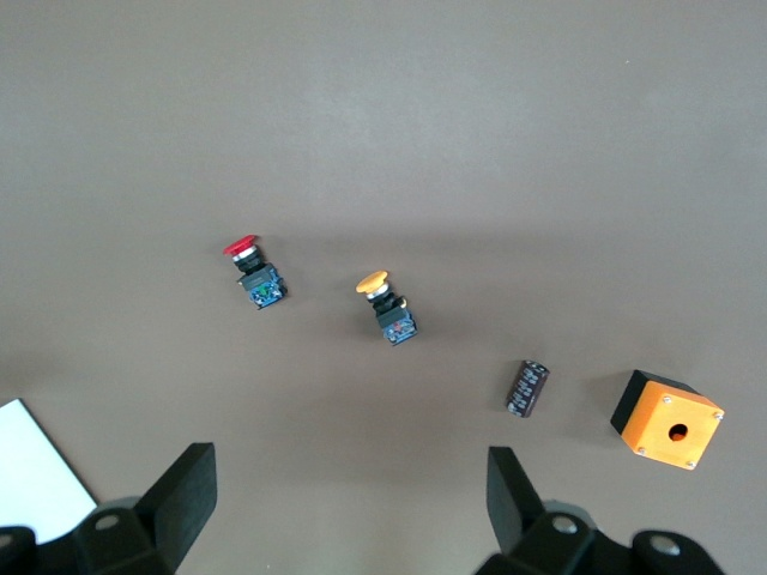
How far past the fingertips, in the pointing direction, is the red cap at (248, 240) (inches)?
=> about 14 in
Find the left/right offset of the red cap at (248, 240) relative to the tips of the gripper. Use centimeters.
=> 14 cm to the left
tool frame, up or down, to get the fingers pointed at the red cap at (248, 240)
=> up
